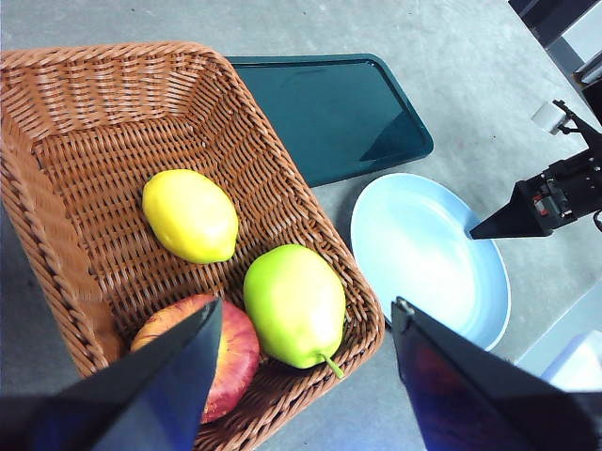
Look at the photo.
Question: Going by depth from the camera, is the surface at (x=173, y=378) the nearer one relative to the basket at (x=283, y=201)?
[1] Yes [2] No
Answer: 1

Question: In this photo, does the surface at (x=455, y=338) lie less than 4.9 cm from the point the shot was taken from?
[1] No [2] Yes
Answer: 1

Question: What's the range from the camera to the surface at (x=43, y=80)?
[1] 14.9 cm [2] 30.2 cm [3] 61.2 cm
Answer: 2

